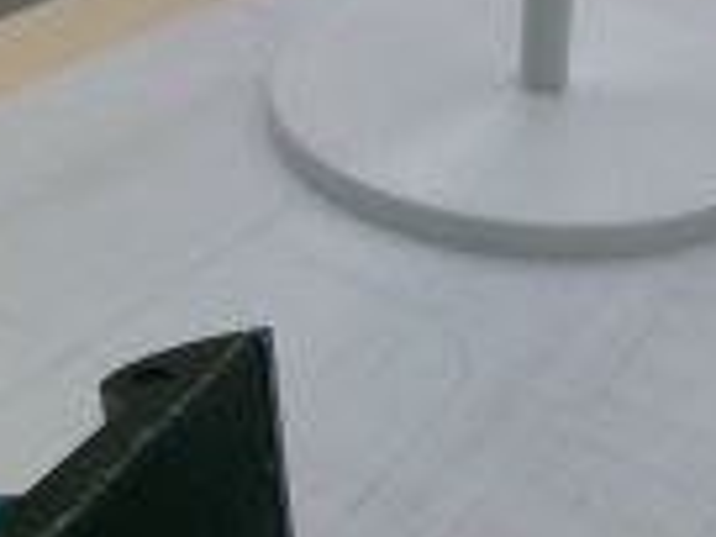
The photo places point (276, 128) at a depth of 43.0 cm.
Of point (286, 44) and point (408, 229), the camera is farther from point (286, 44).
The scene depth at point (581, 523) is 28.3 cm.
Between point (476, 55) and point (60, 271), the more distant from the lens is point (476, 55).
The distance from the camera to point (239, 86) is 47.2 cm.
